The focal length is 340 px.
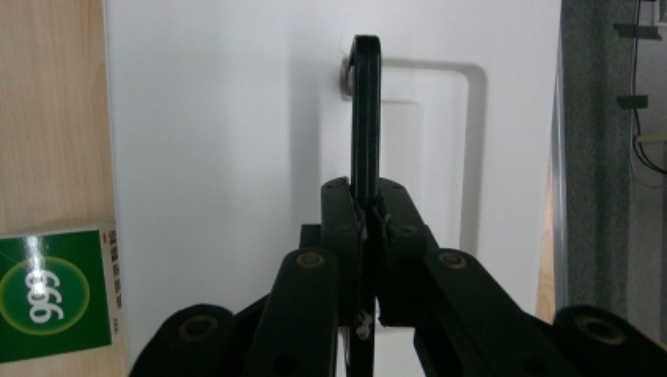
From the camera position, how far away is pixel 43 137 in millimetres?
290

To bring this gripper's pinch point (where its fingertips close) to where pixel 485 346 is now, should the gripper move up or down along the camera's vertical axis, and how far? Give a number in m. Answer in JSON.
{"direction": "down", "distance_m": 0.017}

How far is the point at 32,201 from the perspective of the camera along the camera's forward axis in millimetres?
290

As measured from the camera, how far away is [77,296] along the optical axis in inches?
9.29

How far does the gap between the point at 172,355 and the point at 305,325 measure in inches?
0.80

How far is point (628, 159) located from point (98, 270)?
5.241ft

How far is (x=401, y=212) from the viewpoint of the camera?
0.086m

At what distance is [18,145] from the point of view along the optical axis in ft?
0.939

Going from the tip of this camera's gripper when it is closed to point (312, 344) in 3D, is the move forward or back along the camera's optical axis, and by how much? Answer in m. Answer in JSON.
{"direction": "back", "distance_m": 0.061}

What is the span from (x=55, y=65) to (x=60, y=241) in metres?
0.160

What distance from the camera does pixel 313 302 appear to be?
0.198 feet

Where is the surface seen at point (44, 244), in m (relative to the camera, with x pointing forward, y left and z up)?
(0.230, 0.195, -0.038)

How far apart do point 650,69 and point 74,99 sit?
1.696m

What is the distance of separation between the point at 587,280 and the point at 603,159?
0.439 metres

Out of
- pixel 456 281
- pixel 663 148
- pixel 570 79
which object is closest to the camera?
pixel 456 281

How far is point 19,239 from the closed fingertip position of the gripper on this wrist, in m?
0.248

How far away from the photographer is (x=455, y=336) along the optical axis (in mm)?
58

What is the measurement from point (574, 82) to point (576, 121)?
134 millimetres

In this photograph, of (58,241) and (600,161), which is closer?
(58,241)

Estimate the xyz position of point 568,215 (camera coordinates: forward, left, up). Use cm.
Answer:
(119.0, -82.7, -9.8)

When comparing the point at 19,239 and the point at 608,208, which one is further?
the point at 608,208

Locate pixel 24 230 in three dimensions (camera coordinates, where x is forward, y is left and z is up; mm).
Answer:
(290, 264, -36)

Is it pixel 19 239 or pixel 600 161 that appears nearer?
pixel 19 239

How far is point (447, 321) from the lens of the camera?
0.061 meters

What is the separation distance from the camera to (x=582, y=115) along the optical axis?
46.28 inches

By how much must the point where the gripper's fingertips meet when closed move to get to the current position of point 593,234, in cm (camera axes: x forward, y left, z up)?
(110.6, -92.9, -16.2)

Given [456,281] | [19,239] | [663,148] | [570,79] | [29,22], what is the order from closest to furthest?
1. [456,281]
2. [19,239]
3. [29,22]
4. [570,79]
5. [663,148]
